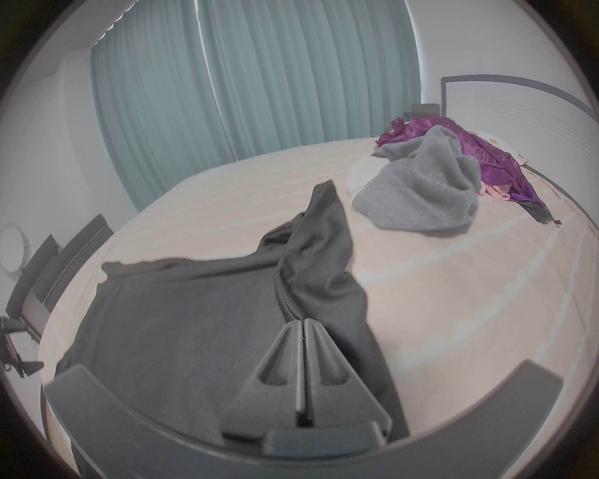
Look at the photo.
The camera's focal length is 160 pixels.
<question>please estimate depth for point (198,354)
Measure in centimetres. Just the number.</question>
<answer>10</answer>
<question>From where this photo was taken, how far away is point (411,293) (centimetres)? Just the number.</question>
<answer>12</answer>
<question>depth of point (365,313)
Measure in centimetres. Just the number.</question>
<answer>11</answer>
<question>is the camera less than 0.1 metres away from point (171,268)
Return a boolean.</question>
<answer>false</answer>
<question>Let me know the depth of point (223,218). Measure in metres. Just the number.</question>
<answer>0.30</answer>
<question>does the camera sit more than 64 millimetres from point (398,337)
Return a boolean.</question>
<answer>true</answer>
